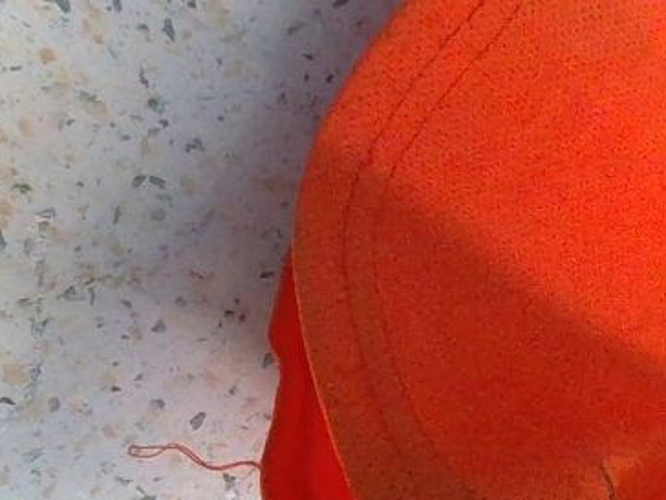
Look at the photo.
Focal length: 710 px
more remote of the spot at pixel (160, 482) and the t-shirt located at (639, 220) ... The t-shirt located at (639, 220)
range to the spot at pixel (134, 33) ... 124 millimeters
the spot at pixel (593, 423) depth (from camera) ... 160 millimeters
the spot at pixel (630, 162) depth estimate ... 166 millimeters
the spot at pixel (429, 369) depth value ... 136 millimeters
the spot at pixel (152, 286) depth estimate ... 132 millimeters
est. distance the spot at pixel (152, 286) to the t-shirt located at (639, 220) ... 116 millimeters
